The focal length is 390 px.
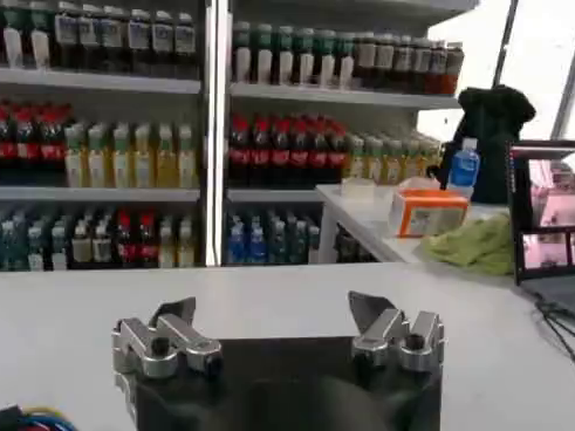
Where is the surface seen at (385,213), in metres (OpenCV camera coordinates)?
(0.255, -0.004, 1.028)

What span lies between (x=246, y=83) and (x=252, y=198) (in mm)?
382

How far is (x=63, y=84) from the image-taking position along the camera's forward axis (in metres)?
1.153

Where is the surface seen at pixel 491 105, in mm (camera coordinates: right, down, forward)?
(640, -344, 1256)

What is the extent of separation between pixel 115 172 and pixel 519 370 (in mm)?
1211

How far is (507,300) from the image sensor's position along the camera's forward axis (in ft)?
2.049

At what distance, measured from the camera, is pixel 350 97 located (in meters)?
1.377

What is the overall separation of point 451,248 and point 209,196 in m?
0.751

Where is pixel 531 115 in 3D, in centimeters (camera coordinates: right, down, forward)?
(81.6, -33.6, 134.4)

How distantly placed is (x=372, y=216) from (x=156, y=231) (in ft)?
2.598

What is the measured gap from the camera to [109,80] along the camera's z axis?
116.7 centimetres

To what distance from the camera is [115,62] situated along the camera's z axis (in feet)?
3.973

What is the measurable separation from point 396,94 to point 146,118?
978 millimetres

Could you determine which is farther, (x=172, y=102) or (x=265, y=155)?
(x=172, y=102)

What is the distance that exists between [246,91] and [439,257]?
827mm

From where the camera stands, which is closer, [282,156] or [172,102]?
[282,156]

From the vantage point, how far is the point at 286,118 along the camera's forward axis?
1.538 m

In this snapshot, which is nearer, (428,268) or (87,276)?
(87,276)

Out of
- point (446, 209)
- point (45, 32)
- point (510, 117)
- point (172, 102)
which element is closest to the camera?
point (446, 209)

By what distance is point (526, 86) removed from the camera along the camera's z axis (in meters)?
2.206

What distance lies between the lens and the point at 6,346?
0.404 meters

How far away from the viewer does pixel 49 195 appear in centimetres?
120.7

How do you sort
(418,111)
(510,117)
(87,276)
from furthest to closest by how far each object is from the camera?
(418,111), (510,117), (87,276)
